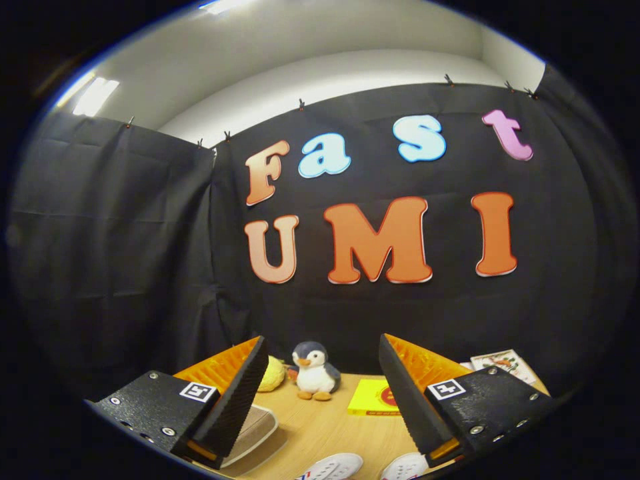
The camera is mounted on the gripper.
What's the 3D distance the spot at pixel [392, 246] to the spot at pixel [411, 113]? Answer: Around 71.6cm.
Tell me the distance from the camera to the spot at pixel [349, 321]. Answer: I'd say 84.8cm.
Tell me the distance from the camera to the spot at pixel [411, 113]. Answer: The spot at pixel [411, 113] sits about 78.3cm away.
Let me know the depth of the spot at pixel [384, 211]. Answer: About 82.6cm.
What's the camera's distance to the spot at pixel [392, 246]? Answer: The depth is 79.8cm.
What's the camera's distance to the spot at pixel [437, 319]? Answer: Around 68.3cm.
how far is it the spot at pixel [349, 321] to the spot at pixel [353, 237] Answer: My estimate is 39.9cm.
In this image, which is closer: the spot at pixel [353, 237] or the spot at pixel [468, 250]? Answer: Closer: the spot at pixel [468, 250]
